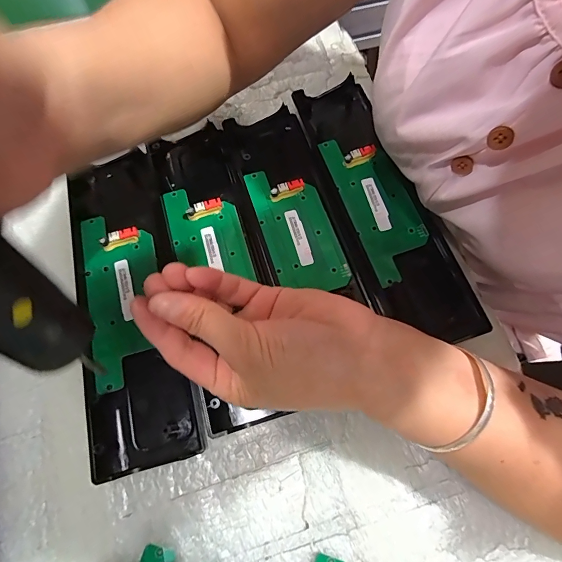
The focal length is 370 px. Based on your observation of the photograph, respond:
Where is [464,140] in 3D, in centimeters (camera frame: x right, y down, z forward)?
(9.5, -7.2, 18.8)

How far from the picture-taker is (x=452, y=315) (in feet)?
0.883

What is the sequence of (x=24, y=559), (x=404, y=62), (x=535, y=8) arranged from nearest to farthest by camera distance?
(x=535, y=8)
(x=404, y=62)
(x=24, y=559)

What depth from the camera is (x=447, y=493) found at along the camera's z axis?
0.237 m

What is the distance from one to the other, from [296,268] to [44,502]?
0.230m

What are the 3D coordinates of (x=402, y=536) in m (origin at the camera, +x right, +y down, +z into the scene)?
(0.076, 0.160, 0.229)

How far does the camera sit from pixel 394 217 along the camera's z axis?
0.958 ft

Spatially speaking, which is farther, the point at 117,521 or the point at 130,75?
the point at 117,521

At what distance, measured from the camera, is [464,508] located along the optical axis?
232mm

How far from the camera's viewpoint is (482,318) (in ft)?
0.860

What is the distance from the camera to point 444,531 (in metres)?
0.230

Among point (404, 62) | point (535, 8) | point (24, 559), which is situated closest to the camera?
point (535, 8)

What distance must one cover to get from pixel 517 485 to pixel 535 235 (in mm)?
127

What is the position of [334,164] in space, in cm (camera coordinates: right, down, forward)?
(4.6, -10.0, 31.4)

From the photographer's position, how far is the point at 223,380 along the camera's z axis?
0.197 meters

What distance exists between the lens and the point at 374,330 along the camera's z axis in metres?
0.182

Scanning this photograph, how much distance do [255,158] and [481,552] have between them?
1.084ft

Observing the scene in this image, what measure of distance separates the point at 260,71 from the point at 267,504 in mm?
318

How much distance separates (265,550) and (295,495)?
3.6cm

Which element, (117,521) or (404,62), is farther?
(117,521)

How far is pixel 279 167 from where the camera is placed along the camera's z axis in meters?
0.328

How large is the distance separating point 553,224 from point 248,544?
0.826 ft
